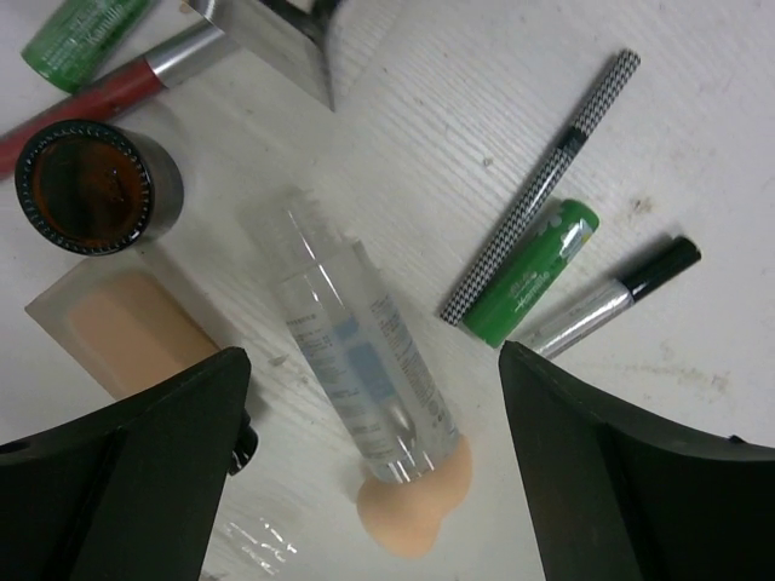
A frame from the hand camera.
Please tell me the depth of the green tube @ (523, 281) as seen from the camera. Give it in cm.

19.3

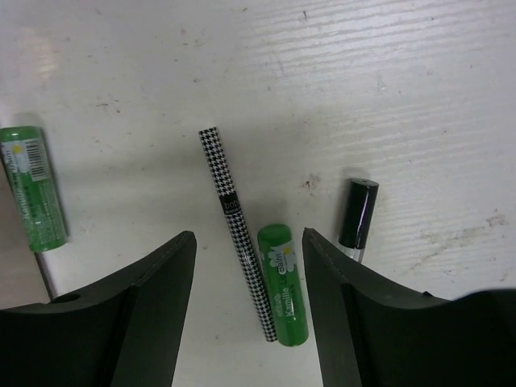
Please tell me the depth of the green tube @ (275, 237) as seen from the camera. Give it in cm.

16.1

